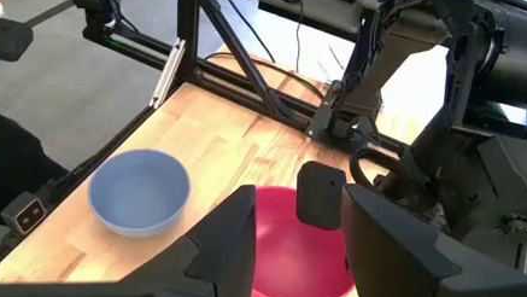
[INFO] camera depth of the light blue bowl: 663 mm.
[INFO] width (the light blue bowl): 149 mm.
